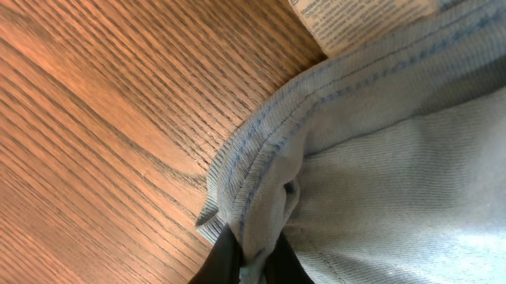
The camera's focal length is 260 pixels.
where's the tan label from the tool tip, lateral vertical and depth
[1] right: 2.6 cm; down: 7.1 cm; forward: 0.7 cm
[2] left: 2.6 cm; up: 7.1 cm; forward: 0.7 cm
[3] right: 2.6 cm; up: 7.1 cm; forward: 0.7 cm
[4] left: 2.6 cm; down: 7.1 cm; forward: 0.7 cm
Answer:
[3] right: 2.6 cm; up: 7.1 cm; forward: 0.7 cm
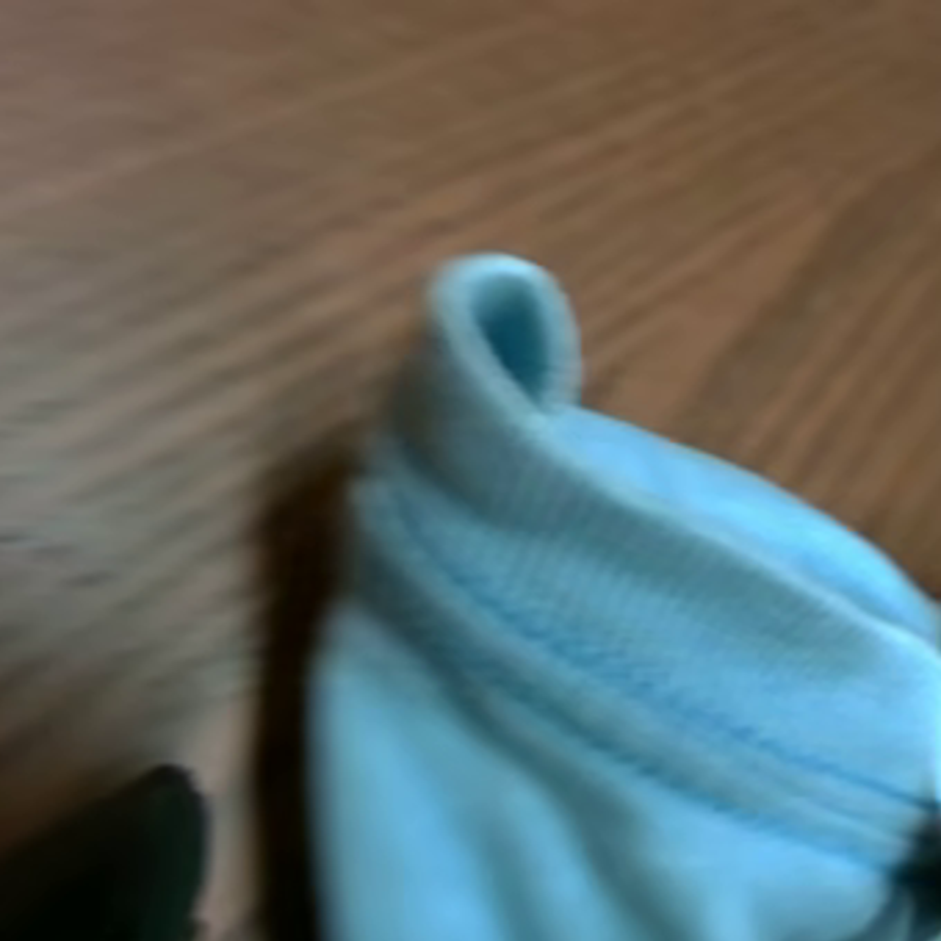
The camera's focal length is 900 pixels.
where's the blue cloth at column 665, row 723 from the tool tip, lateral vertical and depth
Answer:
Right: 1.0 cm; up: 0.9 cm; forward: 0.5 cm.
